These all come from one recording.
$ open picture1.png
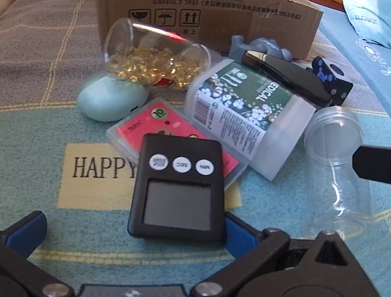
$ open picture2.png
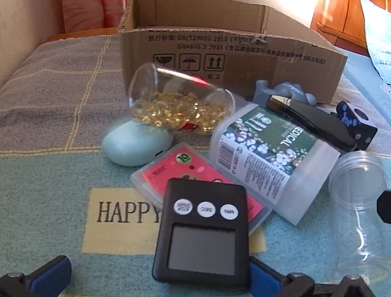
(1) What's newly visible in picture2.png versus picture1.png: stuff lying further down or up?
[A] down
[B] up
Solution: [B] up
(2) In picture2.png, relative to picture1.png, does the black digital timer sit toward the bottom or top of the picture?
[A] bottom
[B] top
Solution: [A] bottom
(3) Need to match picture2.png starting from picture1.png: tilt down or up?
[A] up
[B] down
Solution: [A] up
